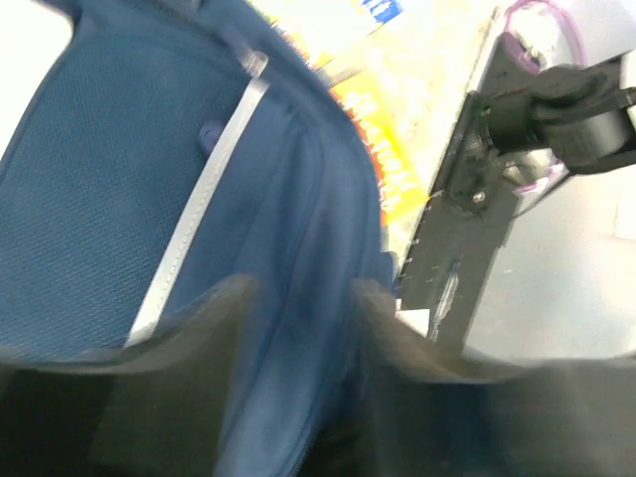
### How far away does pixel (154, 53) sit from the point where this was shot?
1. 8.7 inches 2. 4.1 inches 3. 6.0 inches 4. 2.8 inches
1.

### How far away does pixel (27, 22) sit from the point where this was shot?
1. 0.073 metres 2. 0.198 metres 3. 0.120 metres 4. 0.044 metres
2.

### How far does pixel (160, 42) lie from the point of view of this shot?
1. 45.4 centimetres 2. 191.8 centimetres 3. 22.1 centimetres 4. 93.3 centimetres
3.

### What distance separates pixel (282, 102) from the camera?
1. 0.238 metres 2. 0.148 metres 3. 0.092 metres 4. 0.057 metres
1.

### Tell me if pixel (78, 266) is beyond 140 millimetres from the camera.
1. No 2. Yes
2.

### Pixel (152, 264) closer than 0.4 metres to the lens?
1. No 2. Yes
2.

